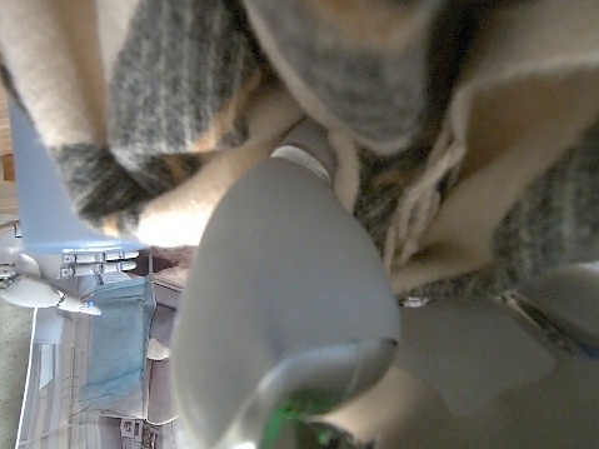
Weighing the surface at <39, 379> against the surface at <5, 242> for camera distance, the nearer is the surface at <5, 242>.
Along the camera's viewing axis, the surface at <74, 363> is 90.7 centimeters out.
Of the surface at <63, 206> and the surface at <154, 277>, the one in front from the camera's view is the surface at <63, 206>.
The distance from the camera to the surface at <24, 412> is 79.3 centimeters.
